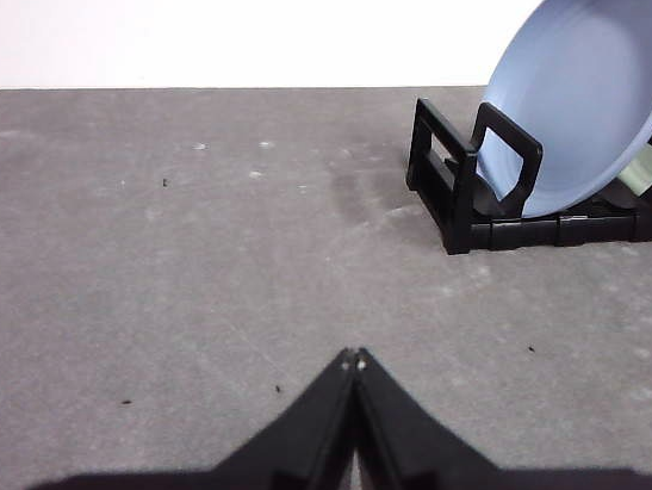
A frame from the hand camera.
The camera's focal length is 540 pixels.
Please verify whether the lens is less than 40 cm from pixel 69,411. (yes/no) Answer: yes
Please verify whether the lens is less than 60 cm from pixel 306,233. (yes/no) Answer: yes
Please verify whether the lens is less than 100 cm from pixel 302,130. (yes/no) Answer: yes
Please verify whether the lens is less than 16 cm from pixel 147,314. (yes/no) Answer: no
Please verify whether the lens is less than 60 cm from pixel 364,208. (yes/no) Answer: yes
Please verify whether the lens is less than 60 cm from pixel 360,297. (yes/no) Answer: yes
